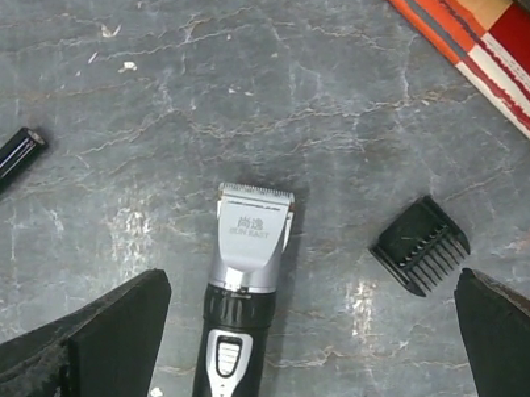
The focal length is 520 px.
(1) Suppose the clipper gets carried past the comb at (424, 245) to its far side. Would it go left or right across the image?
Solution: Right.
(2) On a mirror-reversed display of this view, which side of the clipper would the comb show up on, left or right?
Solution: Left.
